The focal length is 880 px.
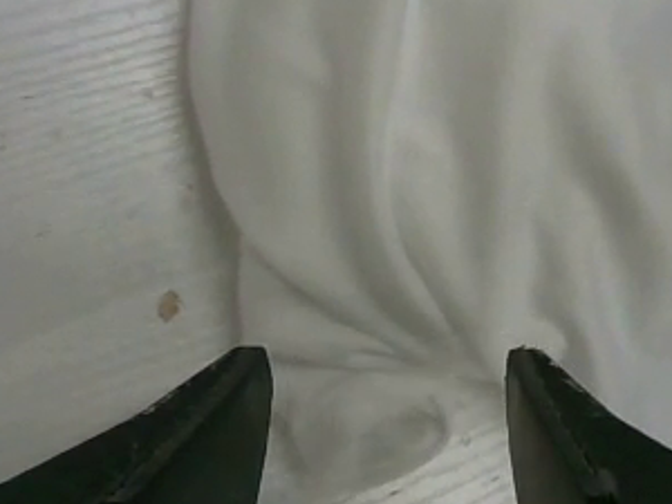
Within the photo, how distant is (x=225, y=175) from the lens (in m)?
0.166

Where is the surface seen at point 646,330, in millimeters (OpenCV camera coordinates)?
(59, 15, 163)

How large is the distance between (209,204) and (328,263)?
2.9cm

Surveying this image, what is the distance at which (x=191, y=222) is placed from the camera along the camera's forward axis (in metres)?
0.173

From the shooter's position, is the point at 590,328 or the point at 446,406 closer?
the point at 590,328

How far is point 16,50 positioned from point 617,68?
0.357ft

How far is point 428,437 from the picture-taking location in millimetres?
184

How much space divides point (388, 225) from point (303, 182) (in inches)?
0.71

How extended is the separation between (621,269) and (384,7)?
0.211 feet

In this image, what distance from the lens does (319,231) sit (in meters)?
0.160

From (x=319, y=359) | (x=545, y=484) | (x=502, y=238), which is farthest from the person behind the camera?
(x=319, y=359)

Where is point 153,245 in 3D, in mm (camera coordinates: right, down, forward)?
(-35, -1, 171)

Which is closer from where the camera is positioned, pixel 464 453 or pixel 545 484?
pixel 545 484

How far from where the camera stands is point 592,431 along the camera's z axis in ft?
0.326

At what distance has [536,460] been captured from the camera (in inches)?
4.58

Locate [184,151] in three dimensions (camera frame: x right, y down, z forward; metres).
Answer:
(-0.029, -0.020, 0.174)

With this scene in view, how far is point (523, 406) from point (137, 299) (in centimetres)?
7.9

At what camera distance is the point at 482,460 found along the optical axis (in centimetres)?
19.1

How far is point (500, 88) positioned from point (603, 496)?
8.6cm

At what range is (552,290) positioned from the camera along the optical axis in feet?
0.519

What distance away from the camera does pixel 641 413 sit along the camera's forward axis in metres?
0.170

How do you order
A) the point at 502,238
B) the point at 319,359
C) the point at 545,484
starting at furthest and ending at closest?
the point at 319,359 > the point at 502,238 > the point at 545,484
